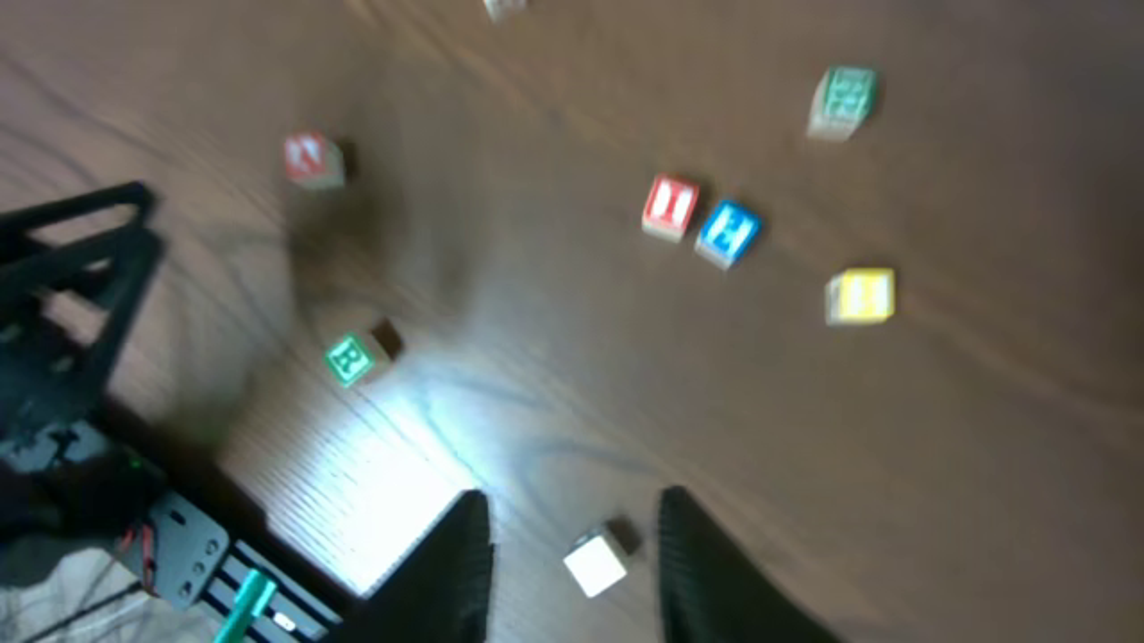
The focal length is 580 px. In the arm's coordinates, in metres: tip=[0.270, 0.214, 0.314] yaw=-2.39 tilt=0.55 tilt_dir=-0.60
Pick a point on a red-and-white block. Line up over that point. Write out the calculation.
Red-and-white block: pixel (669, 208)
Going straight down, the gripper lands at: (629, 418)
Offset right in the picture ≈ 0.028 m
Offset up in the picture ≈ 0.143 m
Picture right, in the arm's axes = (cos(yaw), sin(yaw)) = (cos(-2.39), sin(-2.39)) = (-0.731, -0.683)
Picture up, in the arm's axes = (-sin(yaw), cos(yaw)) = (0.683, -0.731)
Move = offset right · picture right + offset up · picture up = 0.028 · (-0.731, -0.683) + 0.143 · (0.683, -0.731) = (0.077, -0.124) m
Goal = tip + move = (0.270, 0.214) + (0.077, -0.124) = (0.347, 0.090) m
Length of the move = √(0.077² + (-0.124)²) = 0.146 m
Lined up before moving (within 0.02 m)? 0.146 ≥ 0.02, so no
